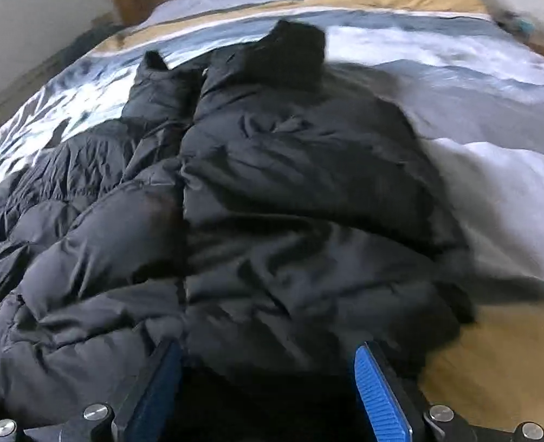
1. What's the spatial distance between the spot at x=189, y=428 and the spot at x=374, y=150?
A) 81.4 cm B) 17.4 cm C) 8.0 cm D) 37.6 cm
B
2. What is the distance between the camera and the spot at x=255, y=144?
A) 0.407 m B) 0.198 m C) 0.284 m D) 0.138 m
B
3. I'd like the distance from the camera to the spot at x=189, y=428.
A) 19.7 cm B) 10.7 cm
B
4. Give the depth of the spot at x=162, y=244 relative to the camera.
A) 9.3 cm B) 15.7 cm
B
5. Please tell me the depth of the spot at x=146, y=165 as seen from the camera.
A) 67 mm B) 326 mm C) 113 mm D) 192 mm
B
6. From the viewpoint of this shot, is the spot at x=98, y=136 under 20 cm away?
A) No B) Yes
A
